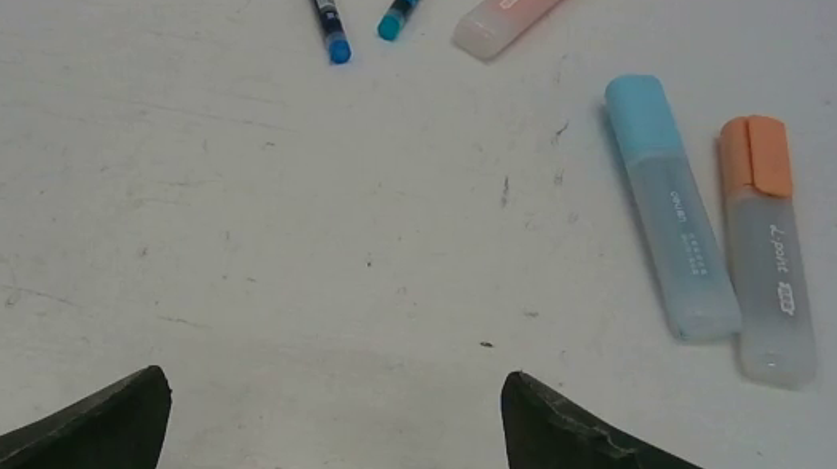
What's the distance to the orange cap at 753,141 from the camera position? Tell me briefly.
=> About 250 mm.
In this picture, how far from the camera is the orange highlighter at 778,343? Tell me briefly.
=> 215 mm or so.
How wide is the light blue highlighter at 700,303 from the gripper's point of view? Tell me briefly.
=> Around 23 mm across.
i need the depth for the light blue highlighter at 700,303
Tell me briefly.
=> About 219 mm from the camera.
